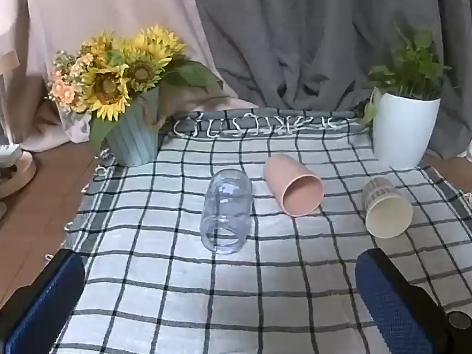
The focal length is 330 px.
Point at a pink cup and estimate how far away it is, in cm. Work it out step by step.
Location: (299, 192)
Edges: (264, 164), (317, 207)
Apparent size = sqrt((317 - 264)^2 + (207 - 164)^2) = 68 px
True size ≈ 11.7 cm
Distance = focal length * true size / apparent size = 330 * 11.7 / 68 = 56.8 cm
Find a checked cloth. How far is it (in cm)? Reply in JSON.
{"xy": [180, 339], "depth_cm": 33.1}
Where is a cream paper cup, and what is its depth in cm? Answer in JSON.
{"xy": [388, 211], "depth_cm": 42.6}
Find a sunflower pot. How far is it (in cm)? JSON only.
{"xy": [132, 141], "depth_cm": 64.5}
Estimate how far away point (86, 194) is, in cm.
59.6
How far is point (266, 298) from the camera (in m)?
0.38
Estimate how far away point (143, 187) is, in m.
0.60
